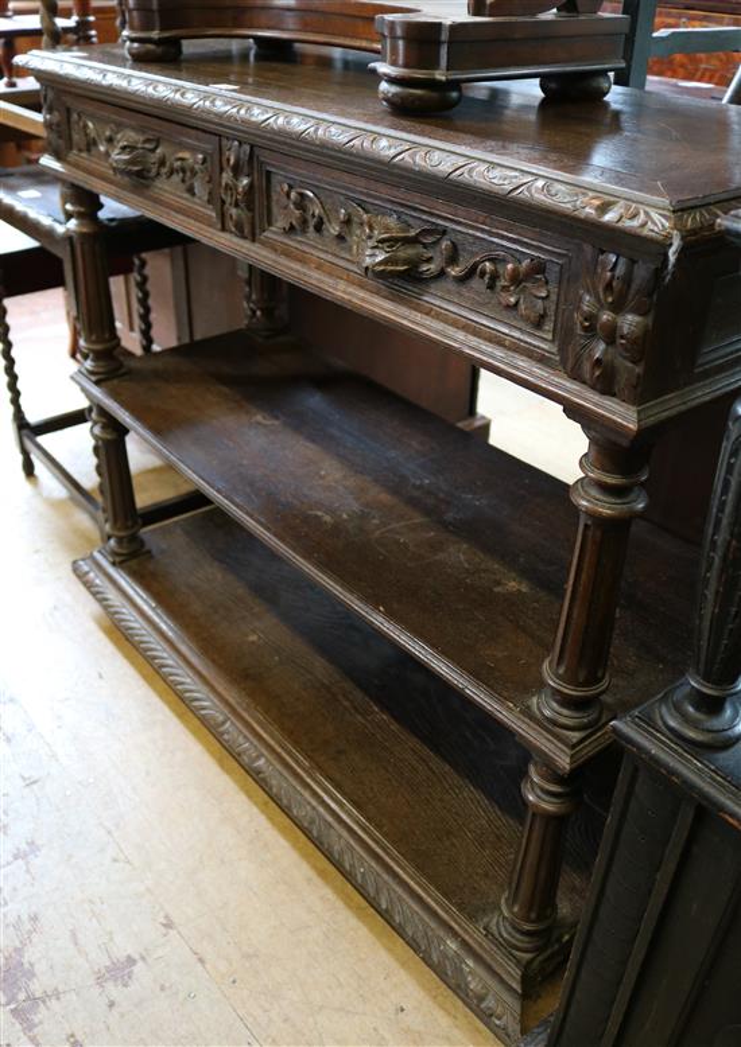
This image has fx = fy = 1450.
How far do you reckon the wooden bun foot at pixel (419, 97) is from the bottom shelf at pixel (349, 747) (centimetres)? About 98.9 cm
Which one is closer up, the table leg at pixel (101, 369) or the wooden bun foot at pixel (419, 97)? The wooden bun foot
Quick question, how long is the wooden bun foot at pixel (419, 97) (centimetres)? About 9.2 cm
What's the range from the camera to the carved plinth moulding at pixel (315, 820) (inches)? About 83.4 in
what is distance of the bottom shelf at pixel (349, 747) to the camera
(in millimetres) About 2191 mm
